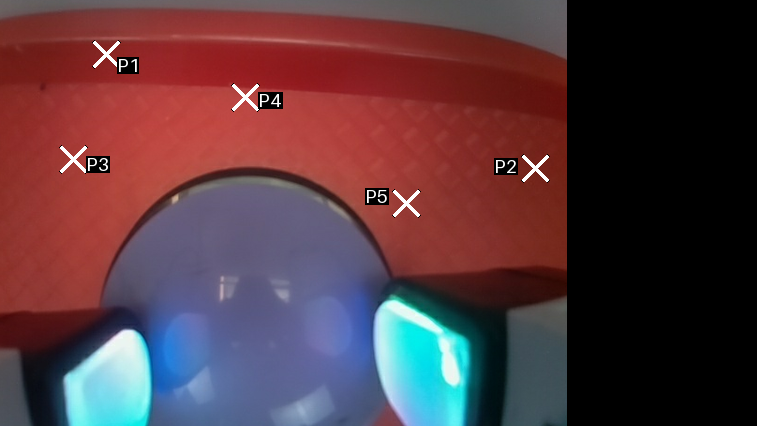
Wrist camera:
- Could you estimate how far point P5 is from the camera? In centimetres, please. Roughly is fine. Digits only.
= 11
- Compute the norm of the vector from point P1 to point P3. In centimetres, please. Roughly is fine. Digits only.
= 4
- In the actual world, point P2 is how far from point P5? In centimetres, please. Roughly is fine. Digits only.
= 5
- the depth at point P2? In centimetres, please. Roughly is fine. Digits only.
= 11
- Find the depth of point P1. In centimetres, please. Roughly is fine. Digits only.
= 9
